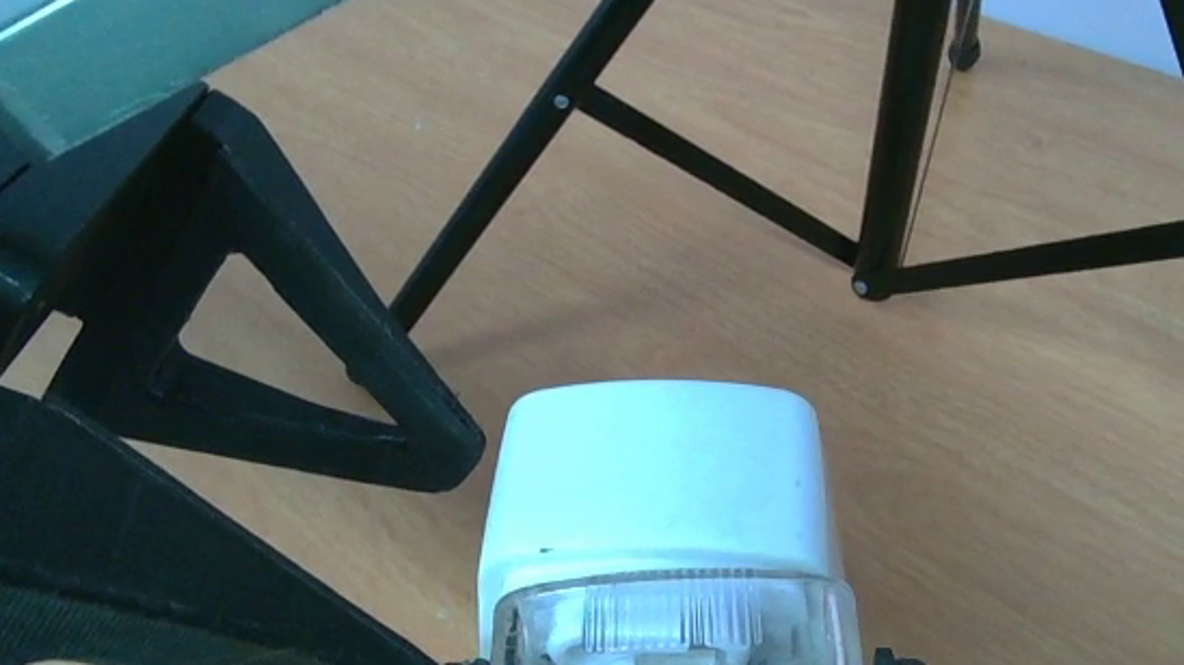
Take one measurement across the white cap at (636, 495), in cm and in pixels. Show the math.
Physical size ≈ 3.9 cm
Edge pixels: (487, 529), (821, 455)
Apparent size = sqrt((821 - 487)^2 + (529 - 455)^2) = 342 px
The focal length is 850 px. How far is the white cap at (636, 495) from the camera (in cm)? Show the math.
Distance from the camera = focal length * physical size / apparent size = 850 * 3.9 / 342 = 9.7 cm
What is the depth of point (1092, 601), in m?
0.29
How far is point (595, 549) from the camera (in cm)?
8.9
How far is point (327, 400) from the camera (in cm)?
36.6
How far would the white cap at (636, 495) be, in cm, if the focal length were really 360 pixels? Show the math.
Distance from the camera = focal length * physical size / apparent size = 360 * 3.9 / 342 = 4.1 cm
